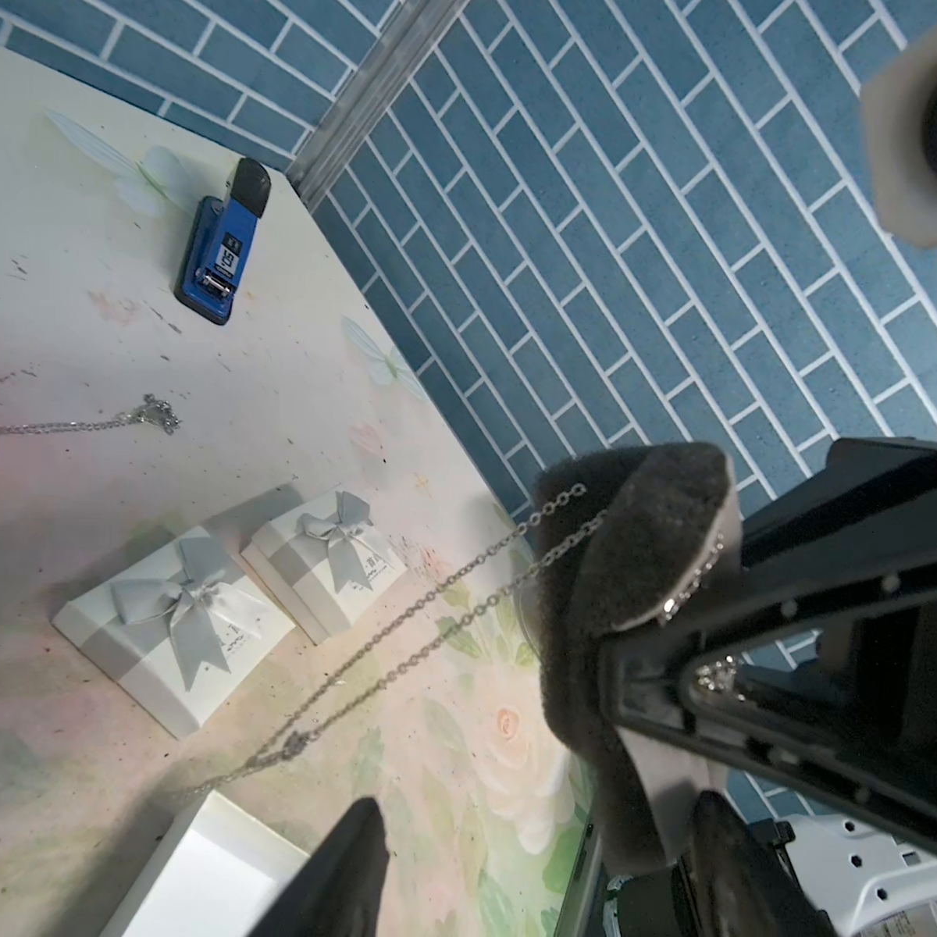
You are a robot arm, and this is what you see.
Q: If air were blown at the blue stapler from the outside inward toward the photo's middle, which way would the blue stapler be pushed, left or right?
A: Right.
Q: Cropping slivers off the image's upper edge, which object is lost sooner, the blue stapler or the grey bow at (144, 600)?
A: The blue stapler.
